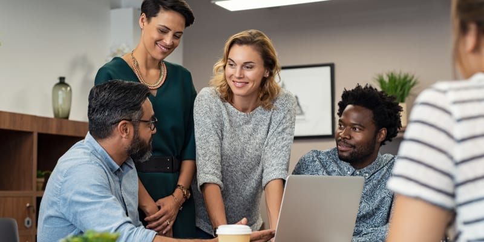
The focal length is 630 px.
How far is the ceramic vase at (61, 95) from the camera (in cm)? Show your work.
Endpoints: (61, 76), (61, 118)
Real size: about 28.7 cm
Size in pixels = 118 - 76 = 42 px
Distance = focal length * real size / size in pixels = 630 * 28.7 / 42 = 430.5 cm
